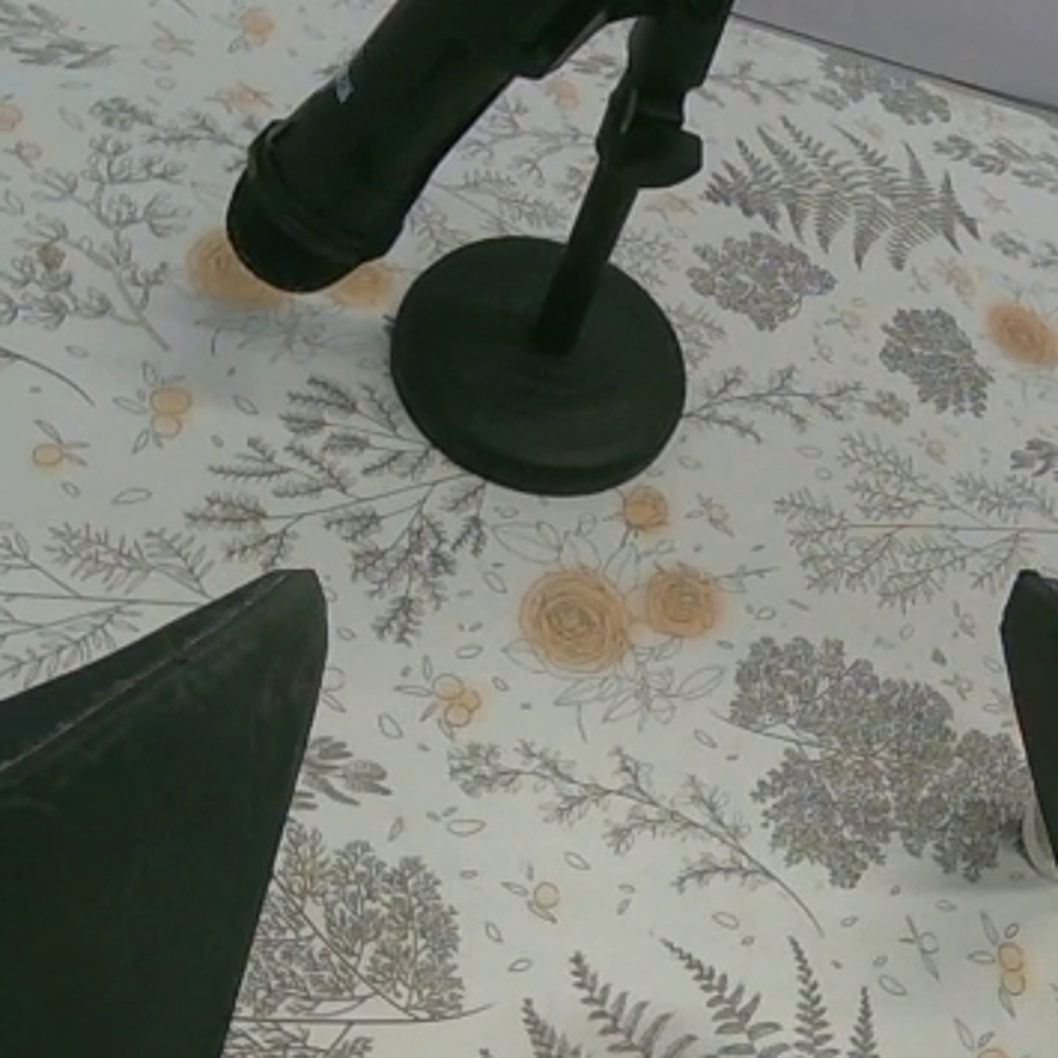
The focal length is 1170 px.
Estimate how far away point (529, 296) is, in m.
0.450
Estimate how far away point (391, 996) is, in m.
0.324
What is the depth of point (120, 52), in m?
0.470
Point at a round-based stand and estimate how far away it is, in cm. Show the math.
Location: (570, 421)
Endpoints: (397, 312), (674, 423)
Apparent span = √((674 - 397)² + (423 - 312)²) = 298 px
Physical span ≈ 11.1 cm
Distance = focal length · physical span / apparent span = 1170 · 11.1 / 298 = 43.6 cm
